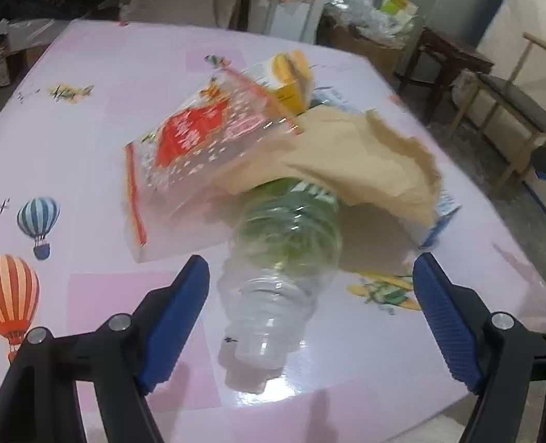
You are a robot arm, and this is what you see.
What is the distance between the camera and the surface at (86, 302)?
Approximately 183 millimeters.

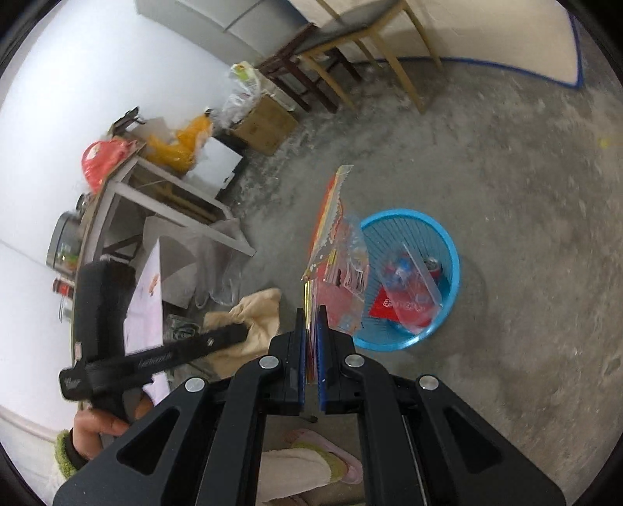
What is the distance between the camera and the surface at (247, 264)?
Approximately 1087 millimeters.

